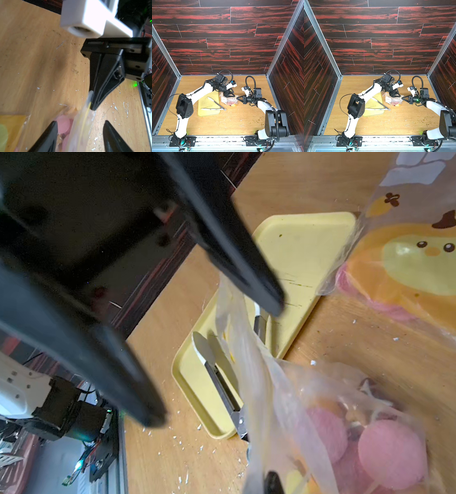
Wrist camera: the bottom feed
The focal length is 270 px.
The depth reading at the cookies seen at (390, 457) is 6.9 in.
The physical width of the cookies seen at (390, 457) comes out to 1.7 in.
